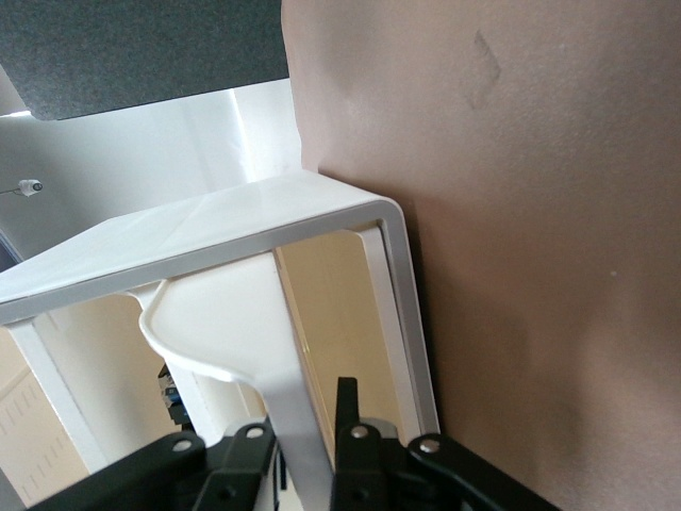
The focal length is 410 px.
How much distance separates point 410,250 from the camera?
274 mm

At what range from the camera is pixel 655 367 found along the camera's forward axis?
105 mm

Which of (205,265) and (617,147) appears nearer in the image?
(617,147)

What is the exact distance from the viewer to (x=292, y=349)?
141mm

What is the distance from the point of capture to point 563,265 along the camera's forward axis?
13.0 centimetres

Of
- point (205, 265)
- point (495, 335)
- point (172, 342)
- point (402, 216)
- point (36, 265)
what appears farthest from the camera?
point (36, 265)

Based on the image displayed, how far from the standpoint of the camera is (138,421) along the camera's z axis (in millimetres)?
293

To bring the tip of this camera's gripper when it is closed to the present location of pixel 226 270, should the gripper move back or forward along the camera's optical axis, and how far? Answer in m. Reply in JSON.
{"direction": "forward", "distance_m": 0.067}

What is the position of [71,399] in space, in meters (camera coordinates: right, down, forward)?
(-0.156, 0.080, 0.234)

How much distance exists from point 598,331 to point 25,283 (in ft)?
0.949

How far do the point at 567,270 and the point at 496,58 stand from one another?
74 mm

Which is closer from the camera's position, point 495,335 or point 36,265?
point 495,335

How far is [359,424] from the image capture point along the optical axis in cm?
12.4

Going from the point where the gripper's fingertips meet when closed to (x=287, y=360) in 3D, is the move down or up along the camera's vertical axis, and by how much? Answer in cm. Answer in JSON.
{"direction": "up", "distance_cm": 2.9}

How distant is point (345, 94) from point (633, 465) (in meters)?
0.302

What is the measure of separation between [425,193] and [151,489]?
182 millimetres

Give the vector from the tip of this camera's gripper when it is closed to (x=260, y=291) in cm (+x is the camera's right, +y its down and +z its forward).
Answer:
(-3.0, -4.7, 3.3)

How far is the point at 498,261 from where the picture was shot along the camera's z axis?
0.552 ft

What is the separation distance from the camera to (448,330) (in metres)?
0.243

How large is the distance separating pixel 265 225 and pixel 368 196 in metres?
0.065

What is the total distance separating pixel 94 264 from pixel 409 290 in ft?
0.641

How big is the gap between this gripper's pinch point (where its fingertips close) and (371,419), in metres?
0.037

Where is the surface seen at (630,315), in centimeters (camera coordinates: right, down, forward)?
(7.6, 1.5, 10.9)

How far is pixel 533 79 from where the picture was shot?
123 millimetres

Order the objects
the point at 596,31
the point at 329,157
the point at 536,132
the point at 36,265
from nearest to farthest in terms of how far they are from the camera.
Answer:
the point at 596,31
the point at 536,132
the point at 36,265
the point at 329,157

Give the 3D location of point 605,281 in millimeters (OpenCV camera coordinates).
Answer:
(73, 6, 114)

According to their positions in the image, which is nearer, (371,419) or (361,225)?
(371,419)
